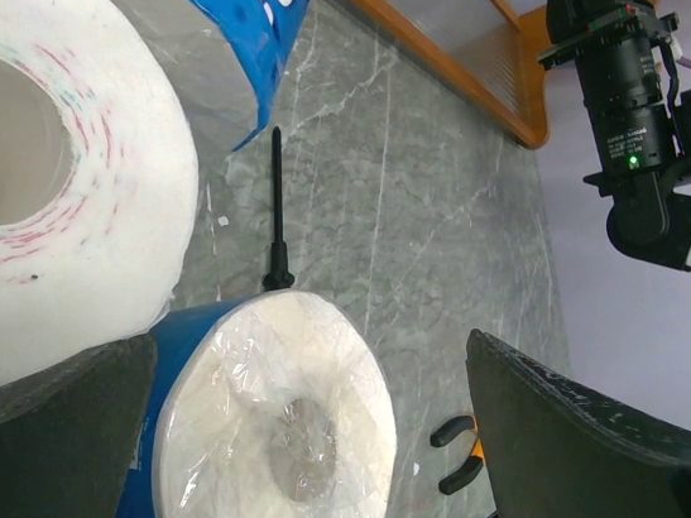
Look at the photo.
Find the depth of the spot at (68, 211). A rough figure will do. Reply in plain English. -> The depth is 5 inches.
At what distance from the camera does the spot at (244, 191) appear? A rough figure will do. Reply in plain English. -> 13 inches.
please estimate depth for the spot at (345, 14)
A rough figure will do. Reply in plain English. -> I'd say 18 inches.
